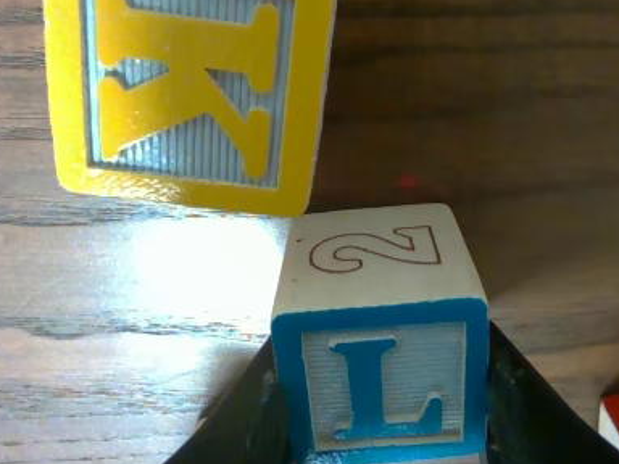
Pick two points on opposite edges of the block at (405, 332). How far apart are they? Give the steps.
Actual size ~ 3.1 cm
Endpoints: (274, 344), (488, 326)
Size in pixels = sqrt((488 - 274)**2 + (344 - 326)**2) = 215 px
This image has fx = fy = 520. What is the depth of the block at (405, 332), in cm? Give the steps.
Distance = focal length * actual size / size in pixels = 520 * 3.1 / 215 = 7.5 cm
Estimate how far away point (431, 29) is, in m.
0.086
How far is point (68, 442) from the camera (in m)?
0.117
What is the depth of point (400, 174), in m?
0.095
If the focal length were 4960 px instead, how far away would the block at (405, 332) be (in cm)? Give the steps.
Distance = focal length * actual size / size in pixels = 4960 * 3.1 / 215 = 71.5 cm
